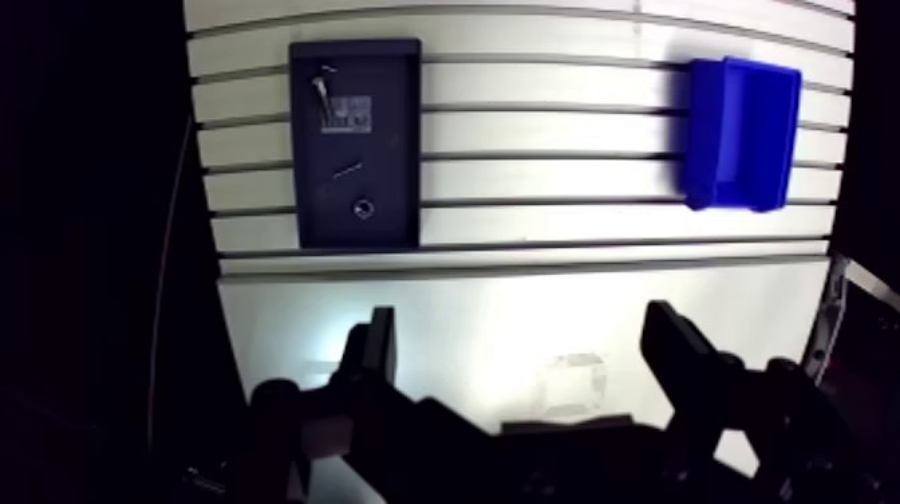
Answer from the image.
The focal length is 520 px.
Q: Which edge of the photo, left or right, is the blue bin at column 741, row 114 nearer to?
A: Right.
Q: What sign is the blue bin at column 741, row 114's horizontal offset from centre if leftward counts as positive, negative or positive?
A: Negative.
